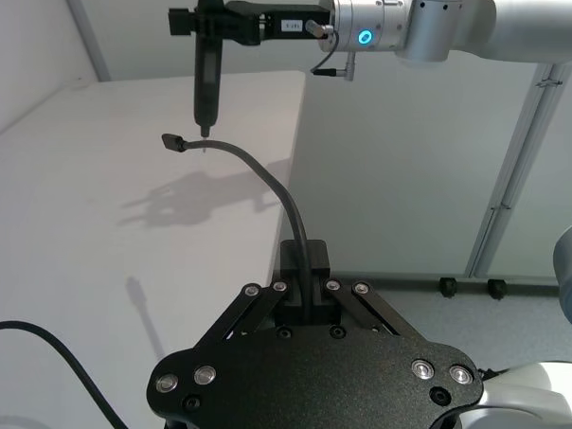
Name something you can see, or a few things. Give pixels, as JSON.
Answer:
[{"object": "data cable", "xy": [277, 181]}]

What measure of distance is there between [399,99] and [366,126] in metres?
0.09

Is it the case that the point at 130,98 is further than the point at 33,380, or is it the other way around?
the point at 130,98

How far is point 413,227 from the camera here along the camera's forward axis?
103.0 cm

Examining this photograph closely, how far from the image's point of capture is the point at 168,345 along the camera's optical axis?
12.49 inches

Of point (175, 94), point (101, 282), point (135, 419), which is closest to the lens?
point (135, 419)

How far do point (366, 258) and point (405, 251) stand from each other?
0.384 feet

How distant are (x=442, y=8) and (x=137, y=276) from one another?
1.305 ft

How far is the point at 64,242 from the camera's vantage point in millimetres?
422

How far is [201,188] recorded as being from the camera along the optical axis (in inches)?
18.84

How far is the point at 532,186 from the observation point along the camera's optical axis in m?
0.90

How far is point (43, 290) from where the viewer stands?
37.1 cm

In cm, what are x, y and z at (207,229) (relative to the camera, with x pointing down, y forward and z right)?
(1.7, 41.8, -8.7)

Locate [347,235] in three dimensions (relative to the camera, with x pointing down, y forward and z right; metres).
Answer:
(0.060, 1.079, 0.177)

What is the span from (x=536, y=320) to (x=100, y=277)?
1180mm

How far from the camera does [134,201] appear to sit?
18.50 inches

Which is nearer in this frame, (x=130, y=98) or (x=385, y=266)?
(x=130, y=98)

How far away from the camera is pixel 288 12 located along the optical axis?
1.133 ft
